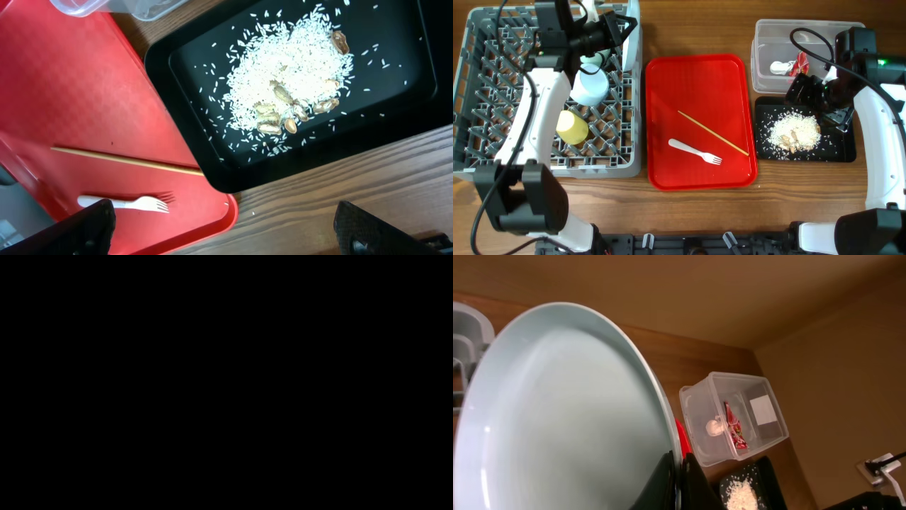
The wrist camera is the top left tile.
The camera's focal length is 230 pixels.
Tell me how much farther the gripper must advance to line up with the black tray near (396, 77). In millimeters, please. Approx. 163 millimeters.
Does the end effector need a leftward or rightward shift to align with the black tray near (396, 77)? Right.
